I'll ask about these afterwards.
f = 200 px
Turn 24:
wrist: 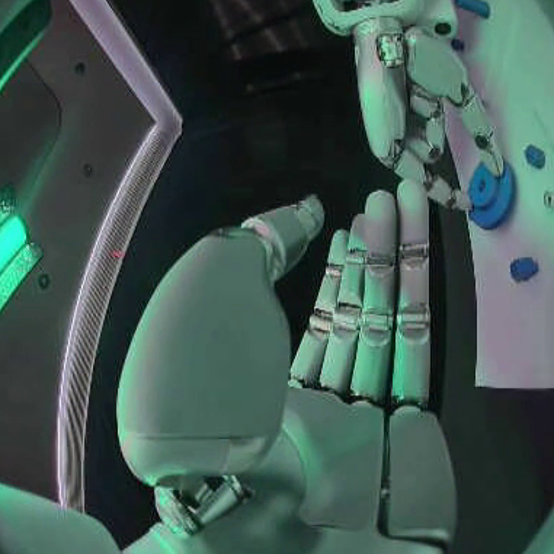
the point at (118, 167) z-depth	111.4 cm.
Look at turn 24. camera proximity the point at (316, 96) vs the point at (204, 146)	The point at (316, 96).
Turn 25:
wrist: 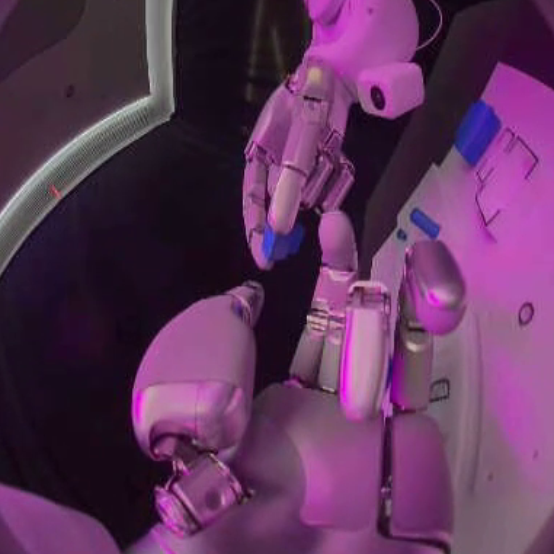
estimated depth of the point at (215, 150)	116.0 cm.
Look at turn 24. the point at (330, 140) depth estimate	78.6 cm.
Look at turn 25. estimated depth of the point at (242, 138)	126.1 cm.
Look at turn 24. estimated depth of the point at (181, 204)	107.1 cm.
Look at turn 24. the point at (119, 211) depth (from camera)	116.7 cm.
